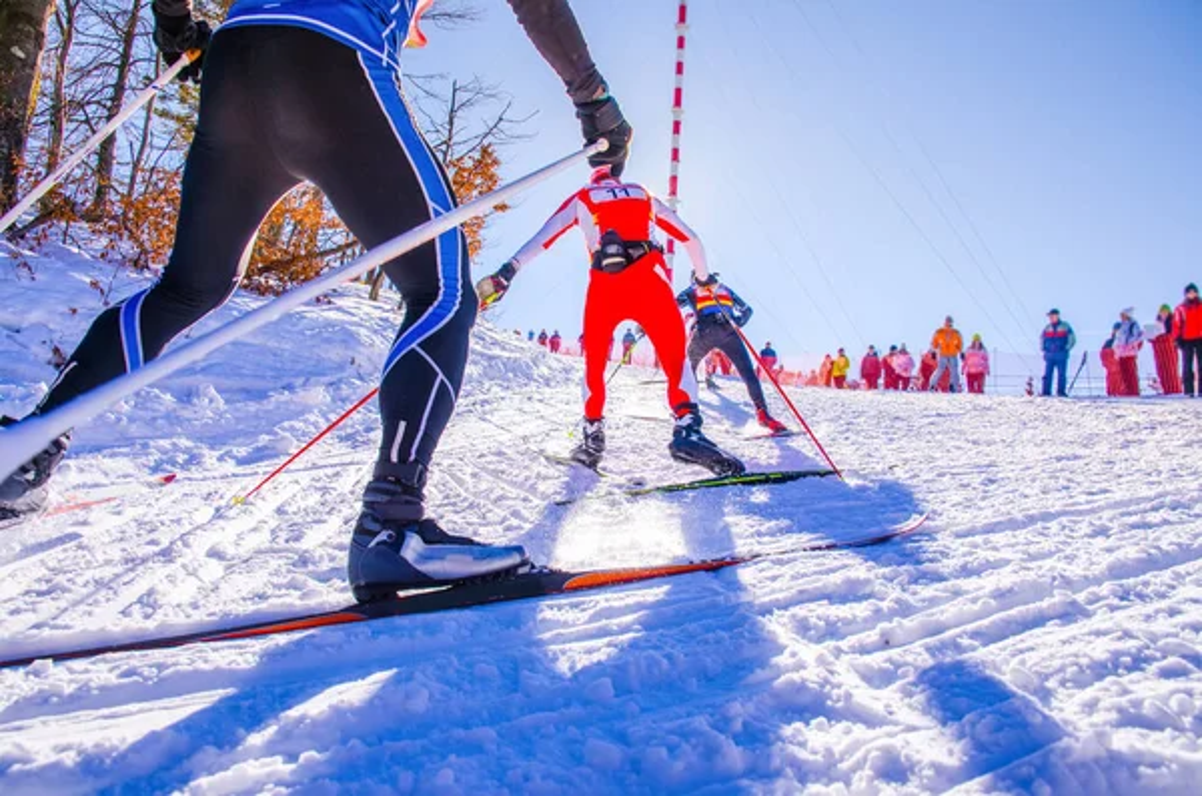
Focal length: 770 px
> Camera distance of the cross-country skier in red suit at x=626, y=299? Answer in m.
Approximately 3.163 m.
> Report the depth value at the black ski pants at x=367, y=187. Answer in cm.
Maybe 138.9 cm.
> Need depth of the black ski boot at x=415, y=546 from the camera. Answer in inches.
I'd estimate 52.7 in.
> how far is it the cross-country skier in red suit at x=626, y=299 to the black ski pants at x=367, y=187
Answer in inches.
roughly 72.8 in
